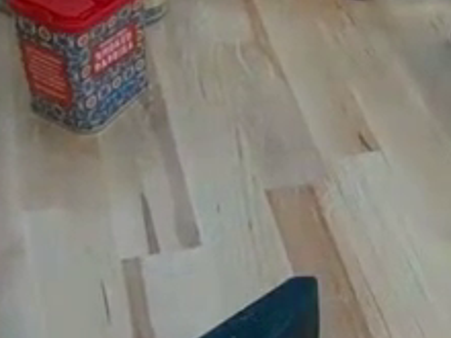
Which of the spot at pixel (x=158, y=60) or the spot at pixel (x=353, y=308) is the shorter distance from the camera? Answer in JSON.
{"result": "spot at pixel (x=353, y=308)"}
Which of the spot at pixel (x=89, y=54) or the spot at pixel (x=375, y=103) is the shorter distance from the camera? Answer in JSON.
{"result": "spot at pixel (x=89, y=54)"}
How far away from the viewer does the spot at pixel (x=72, y=84) sit in metres? Roughly is fine. Answer in JSON.
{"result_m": 0.41}
If you measured straight from the spot at pixel (x=72, y=84) to the spot at pixel (x=444, y=189) with a ruler, what would you get in metres? Roughly is fine. Answer in JSON.
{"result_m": 0.23}
How far back from the lens is the spot at pixel (x=444, y=189) in metres? Roughly is fine. Answer in JSON.
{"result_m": 0.42}
distance camera the spot at pixel (x=117, y=205)
In metres, please. Roughly is fine. Answer in JSON.
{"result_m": 0.40}
